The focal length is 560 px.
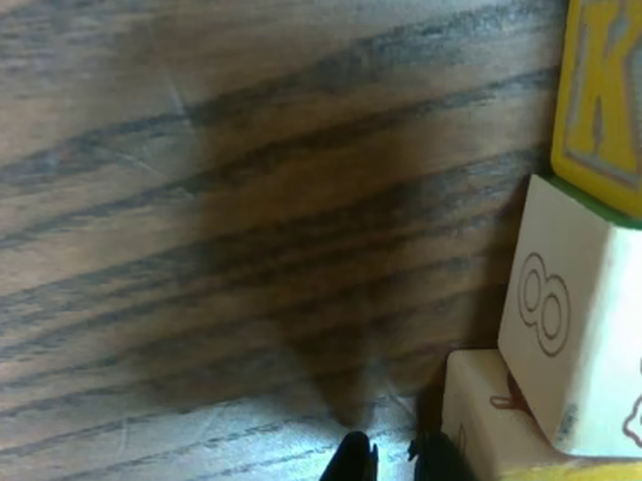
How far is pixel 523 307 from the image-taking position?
80 millimetres

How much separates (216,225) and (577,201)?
5.2cm

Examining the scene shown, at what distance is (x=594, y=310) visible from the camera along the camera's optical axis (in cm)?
5.9

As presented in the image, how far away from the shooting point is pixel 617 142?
61 mm

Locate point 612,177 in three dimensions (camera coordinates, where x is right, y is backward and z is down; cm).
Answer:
(3.5, -6.3, -0.8)

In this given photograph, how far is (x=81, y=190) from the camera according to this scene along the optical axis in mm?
86

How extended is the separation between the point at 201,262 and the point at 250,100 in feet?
0.09

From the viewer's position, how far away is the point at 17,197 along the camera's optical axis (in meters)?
0.09

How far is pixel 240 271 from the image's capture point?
9.0cm

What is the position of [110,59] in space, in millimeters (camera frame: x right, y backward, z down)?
(-28, -80, -25)

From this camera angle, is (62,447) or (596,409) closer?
(596,409)

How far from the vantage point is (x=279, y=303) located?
0.09 meters

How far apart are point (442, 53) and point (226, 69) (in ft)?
0.10

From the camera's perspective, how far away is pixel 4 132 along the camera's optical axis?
8.4cm

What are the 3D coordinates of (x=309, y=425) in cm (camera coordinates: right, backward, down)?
(-0.2, -9.9, 3.3)

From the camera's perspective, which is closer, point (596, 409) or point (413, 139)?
point (596, 409)

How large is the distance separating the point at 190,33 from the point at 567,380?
67mm

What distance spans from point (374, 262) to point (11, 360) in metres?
0.06

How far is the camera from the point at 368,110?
81 mm

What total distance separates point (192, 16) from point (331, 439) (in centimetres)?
7.2
